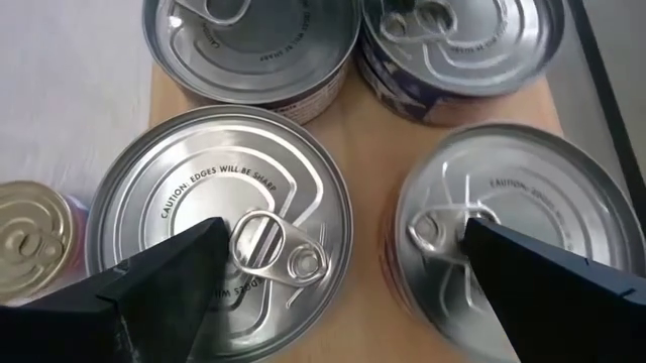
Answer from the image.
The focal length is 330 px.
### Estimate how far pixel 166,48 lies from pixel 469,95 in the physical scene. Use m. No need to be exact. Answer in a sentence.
The real-world distance between pixel 469,95 and pixel 166,48 is approximately 0.11 meters.

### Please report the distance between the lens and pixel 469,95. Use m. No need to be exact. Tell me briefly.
The camera is separated from pixel 469,95 by 0.11 meters.

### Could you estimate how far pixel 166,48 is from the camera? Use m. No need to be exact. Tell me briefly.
The camera depth at pixel 166,48 is 0.12 meters.

